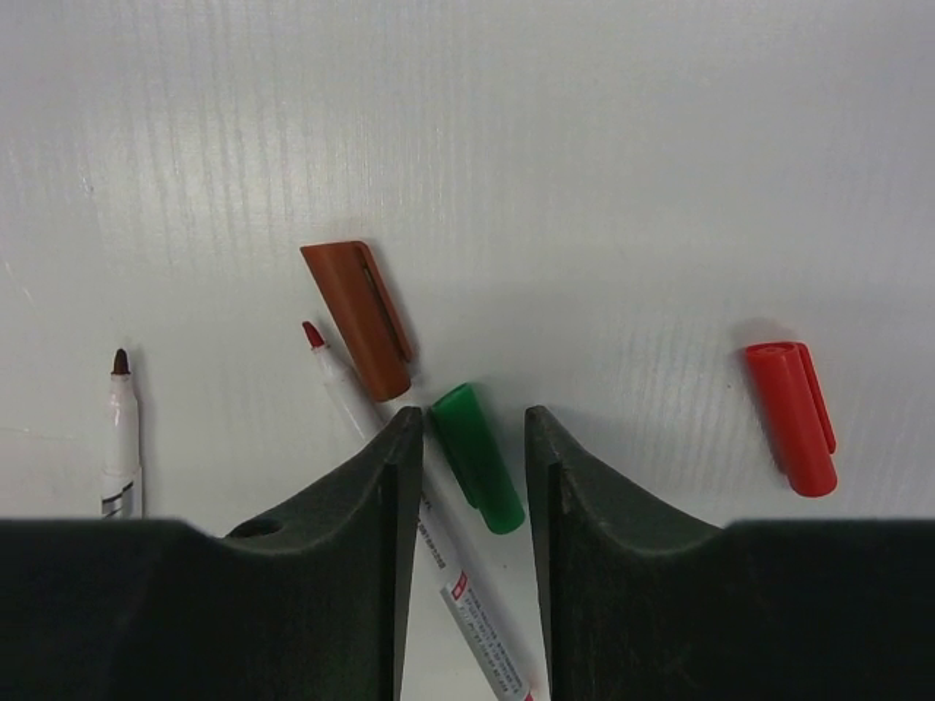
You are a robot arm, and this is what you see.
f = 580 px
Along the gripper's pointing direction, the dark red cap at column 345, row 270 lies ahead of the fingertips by 0.02 meters.
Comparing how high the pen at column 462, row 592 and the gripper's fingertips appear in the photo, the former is lower.
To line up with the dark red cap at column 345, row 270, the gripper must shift left.
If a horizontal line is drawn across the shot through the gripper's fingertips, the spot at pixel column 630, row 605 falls below it.
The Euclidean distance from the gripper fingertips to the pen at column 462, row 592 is 0.05 meters.
